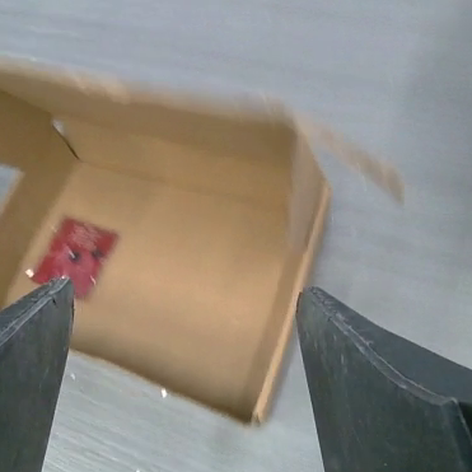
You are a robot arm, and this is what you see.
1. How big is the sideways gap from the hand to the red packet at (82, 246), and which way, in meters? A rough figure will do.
Something like 0.10 m to the left.
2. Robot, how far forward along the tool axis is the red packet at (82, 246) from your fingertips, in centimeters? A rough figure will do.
Looks like 20 cm.
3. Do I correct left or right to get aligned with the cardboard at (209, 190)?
Hmm, right.
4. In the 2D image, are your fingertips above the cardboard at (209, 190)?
No.
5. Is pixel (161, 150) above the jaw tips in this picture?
Yes.
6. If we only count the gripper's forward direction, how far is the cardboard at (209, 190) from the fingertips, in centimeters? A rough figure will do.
24 cm more.
